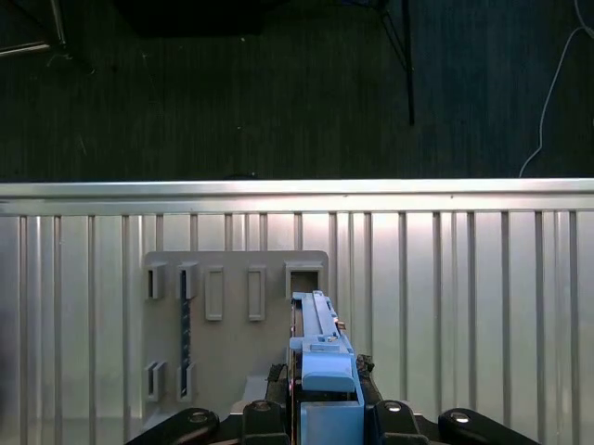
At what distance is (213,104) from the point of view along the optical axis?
1.240 metres

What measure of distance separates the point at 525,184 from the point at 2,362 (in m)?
0.635

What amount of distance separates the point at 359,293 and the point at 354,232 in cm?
7.0

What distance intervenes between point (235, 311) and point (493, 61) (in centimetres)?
130.8

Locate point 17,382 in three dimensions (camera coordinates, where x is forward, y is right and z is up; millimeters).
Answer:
(416, -321, -179)

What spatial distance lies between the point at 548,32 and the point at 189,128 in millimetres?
1282

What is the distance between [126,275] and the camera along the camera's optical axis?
41.8 cm

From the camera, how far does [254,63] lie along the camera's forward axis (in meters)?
1.243

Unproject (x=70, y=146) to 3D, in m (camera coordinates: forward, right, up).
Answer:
(1.235, -0.772, 0.274)

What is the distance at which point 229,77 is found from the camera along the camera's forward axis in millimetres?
1242

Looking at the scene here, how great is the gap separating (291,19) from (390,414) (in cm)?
137.6

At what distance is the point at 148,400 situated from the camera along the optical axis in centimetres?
40.3

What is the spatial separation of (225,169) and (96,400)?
0.908 metres

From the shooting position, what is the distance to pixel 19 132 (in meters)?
1.234

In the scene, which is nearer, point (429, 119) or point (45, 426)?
point (45, 426)

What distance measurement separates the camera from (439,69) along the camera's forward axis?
124.6 cm

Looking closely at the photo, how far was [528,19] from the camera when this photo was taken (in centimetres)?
126.1

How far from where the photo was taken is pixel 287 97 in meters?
1.240

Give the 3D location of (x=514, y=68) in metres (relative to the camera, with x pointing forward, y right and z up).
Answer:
(1.253, 0.751, 0.548)

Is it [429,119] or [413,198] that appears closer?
[413,198]
